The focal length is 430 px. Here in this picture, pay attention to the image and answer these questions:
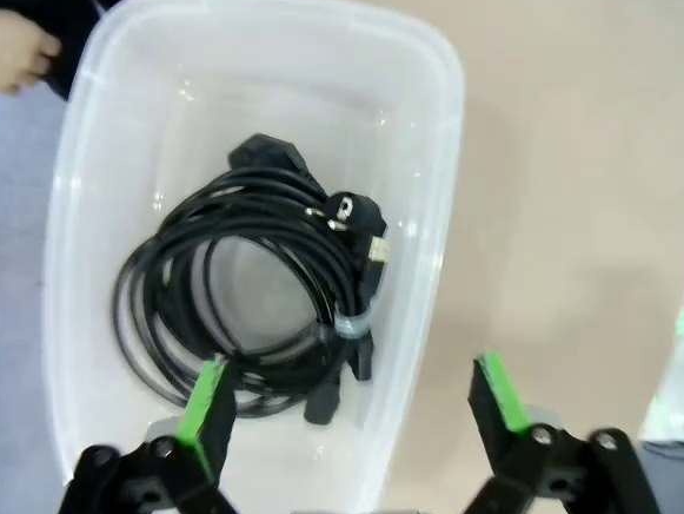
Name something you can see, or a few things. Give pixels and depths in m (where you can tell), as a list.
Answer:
- coiled cables [260,295]
- bin [432,170]: 0.210 m

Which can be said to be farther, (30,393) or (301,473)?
(30,393)

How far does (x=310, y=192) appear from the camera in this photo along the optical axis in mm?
251

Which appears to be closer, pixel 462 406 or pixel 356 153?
pixel 356 153

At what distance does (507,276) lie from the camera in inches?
13.16

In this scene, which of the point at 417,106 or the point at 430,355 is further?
the point at 430,355

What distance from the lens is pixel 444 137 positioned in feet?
0.682

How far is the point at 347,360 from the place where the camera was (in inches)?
9.90

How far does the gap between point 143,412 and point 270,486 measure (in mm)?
132

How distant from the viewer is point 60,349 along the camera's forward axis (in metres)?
0.215

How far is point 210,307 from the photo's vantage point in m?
0.292

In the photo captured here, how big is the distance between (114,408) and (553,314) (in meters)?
0.368

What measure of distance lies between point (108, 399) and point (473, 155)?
13.21 inches

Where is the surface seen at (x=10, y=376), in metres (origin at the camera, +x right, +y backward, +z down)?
(-1.224, -1.186, 0.434)

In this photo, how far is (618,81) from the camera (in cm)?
31.9

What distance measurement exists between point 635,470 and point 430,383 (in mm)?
276

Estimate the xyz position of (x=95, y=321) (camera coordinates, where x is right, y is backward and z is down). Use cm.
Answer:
(-16.2, -24.6, 4.2)

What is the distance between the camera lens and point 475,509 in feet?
0.229
